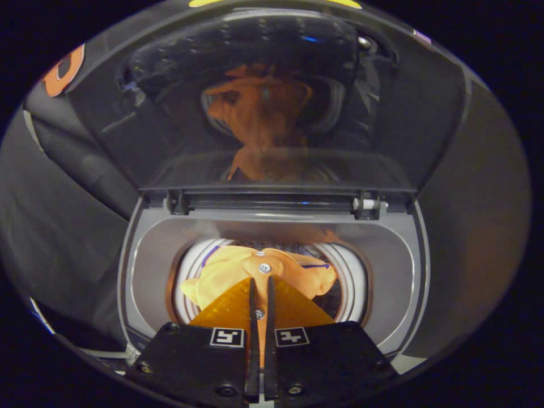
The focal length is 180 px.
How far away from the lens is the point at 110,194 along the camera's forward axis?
2.008 feet

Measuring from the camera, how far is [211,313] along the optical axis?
0.09 m

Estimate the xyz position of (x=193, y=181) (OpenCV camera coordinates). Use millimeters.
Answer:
(-88, -30, 192)

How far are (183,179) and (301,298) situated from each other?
7.18 inches

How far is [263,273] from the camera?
0.453ft

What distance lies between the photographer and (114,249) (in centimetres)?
66.7

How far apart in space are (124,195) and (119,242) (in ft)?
1.03

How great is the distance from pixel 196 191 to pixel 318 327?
0.627ft

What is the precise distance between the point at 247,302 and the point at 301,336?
5.4 centimetres

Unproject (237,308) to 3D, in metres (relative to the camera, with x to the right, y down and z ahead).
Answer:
(-0.021, 0.076, 0.096)

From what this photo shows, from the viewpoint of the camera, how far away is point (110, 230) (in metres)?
0.65

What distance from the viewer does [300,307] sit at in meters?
0.10

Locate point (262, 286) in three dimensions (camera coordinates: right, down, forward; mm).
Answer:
(-7, 74, 129)

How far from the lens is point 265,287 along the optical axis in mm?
128

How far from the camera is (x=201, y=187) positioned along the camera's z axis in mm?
196

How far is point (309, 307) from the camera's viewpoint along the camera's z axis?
96mm

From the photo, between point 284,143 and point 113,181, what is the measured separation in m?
0.86
